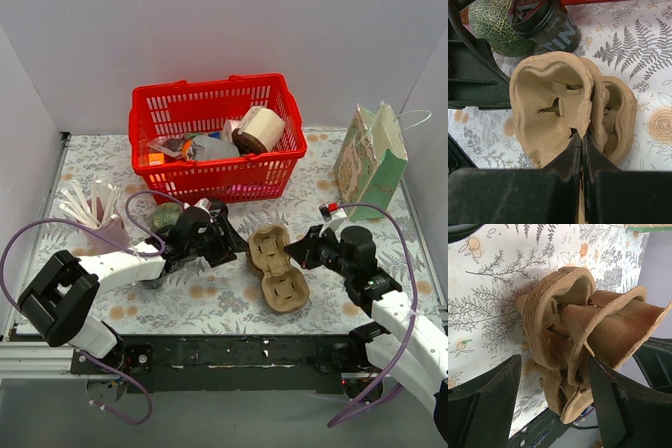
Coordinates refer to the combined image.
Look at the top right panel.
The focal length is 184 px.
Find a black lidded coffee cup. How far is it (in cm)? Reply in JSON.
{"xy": [547, 23], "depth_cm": 25.1}
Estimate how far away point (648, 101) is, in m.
0.248
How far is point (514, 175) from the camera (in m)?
0.033
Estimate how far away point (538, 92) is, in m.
0.187
